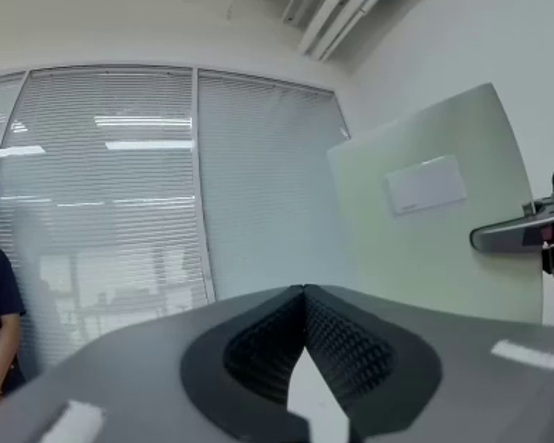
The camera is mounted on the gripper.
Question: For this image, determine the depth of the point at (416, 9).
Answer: 93.3 centimeters

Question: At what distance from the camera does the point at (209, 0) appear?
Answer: 117.7 centimeters

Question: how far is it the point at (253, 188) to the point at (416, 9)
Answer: 186.9 centimeters

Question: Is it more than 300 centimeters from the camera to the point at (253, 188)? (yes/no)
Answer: no

